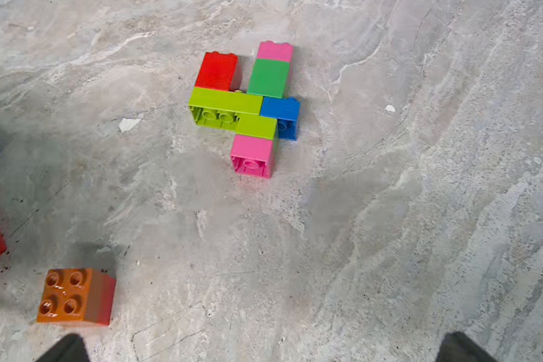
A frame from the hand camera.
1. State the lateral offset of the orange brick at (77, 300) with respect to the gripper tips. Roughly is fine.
left by 12 cm
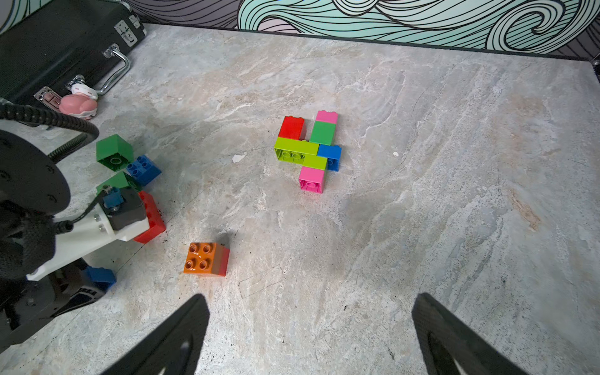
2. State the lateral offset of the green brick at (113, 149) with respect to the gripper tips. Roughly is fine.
left by 30 cm
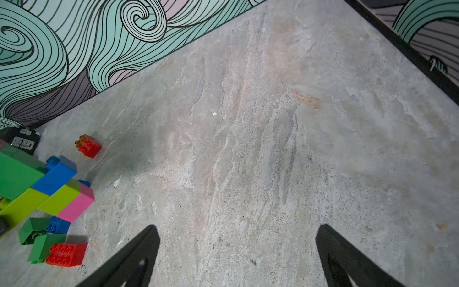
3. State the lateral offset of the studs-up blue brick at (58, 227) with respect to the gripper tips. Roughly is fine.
left by 35 cm
